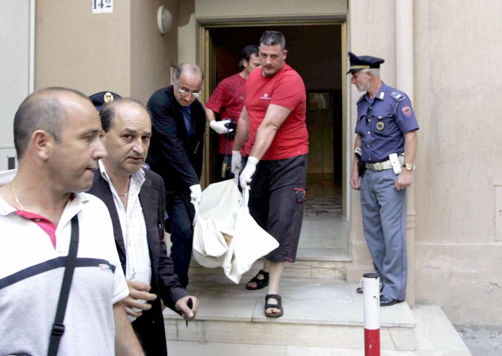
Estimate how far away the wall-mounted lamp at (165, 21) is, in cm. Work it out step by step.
Edges: (162, 5), (164, 34)
Actual size ~ 28.7 cm
Size in pixels = sqrt((164 - 162)**2 + (34 - 5)**2) = 29 px
Focal length ~ 580 px
Distance = focal length * actual size / size in pixels = 580 * 28.7 / 29 = 574.0 cm
